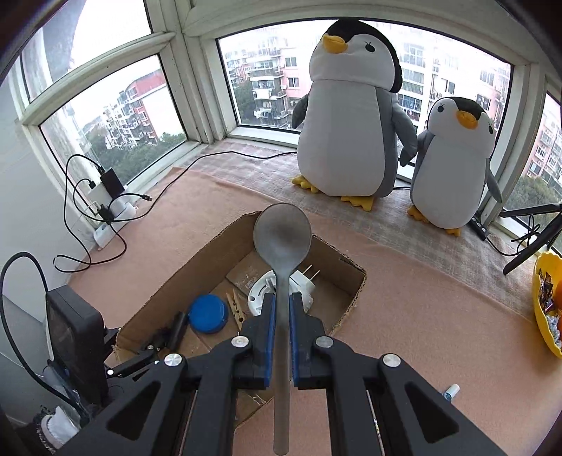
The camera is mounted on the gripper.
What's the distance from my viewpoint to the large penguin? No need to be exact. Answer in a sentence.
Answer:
From the viewpoint of this photo, the large penguin is 26 centimeters away.
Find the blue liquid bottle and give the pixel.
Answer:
I can't answer that: there isn't a blue liquid bottle in the photo.
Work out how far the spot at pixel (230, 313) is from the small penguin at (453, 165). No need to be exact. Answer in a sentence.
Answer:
The vector from the spot at pixel (230, 313) to the small penguin at (453, 165) has a length of 36 centimeters.
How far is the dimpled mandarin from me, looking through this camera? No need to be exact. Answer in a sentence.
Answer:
I don't see any dimpled mandarin in this image.
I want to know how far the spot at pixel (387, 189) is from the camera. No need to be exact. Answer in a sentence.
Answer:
Seen from the camera, the spot at pixel (387, 189) lies at a depth of 32 centimeters.
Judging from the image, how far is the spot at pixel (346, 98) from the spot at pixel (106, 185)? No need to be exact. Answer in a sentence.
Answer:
As the crow flies, the spot at pixel (346, 98) to the spot at pixel (106, 185) is 50 centimeters.
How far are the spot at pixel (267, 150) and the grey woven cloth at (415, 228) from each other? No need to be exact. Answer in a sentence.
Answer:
As the crow flies, the spot at pixel (267, 150) to the grey woven cloth at (415, 228) is 38 centimeters.
